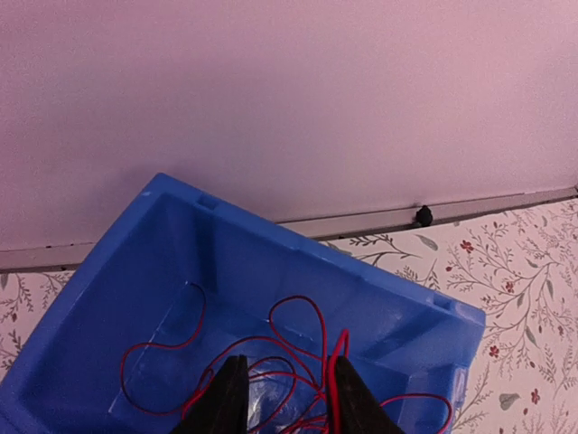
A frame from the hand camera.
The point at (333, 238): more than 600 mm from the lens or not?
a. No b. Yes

a

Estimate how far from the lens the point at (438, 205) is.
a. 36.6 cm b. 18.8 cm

a

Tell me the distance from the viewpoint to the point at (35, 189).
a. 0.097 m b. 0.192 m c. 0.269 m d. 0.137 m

b

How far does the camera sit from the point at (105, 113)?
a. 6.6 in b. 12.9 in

a

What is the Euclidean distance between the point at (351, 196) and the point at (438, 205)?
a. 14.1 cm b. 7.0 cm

a

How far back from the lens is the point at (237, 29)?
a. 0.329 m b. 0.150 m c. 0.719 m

b

